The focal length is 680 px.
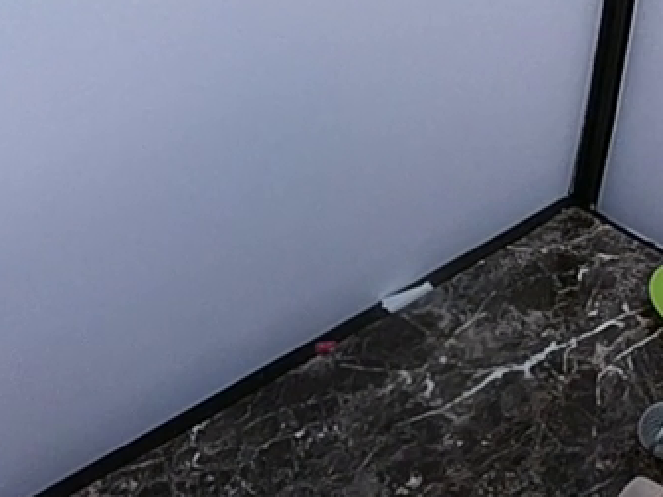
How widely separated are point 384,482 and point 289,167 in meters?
0.28

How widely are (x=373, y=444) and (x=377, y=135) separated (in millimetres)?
279

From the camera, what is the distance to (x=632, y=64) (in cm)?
78.6

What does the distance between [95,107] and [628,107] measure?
67.1 cm

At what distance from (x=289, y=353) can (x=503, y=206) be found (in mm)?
325

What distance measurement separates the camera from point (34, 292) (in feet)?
1.55

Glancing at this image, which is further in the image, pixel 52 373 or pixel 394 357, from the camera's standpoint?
pixel 394 357

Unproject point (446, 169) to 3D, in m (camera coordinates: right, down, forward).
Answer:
(0.121, -0.084, 0.710)

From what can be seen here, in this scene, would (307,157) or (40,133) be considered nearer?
(40,133)

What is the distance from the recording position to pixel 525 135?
2.544ft

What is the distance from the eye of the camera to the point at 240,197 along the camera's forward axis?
1.830 feet

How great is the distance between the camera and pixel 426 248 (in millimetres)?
754

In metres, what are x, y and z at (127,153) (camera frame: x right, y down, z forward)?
(-0.148, -0.069, 0.475)

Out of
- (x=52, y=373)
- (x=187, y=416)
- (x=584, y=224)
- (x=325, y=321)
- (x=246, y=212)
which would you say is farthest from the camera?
(x=584, y=224)

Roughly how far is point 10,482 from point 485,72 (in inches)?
23.70

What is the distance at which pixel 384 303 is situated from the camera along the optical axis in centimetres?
72.9

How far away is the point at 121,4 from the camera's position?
0.42 m

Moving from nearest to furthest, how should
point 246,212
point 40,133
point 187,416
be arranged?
1. point 40,133
2. point 246,212
3. point 187,416

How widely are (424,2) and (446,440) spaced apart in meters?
0.39

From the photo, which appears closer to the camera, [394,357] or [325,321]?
[394,357]

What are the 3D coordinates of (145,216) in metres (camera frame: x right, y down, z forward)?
(-0.143, -0.025, 0.509)

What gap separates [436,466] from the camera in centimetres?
54.4

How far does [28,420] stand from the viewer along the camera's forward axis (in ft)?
1.69
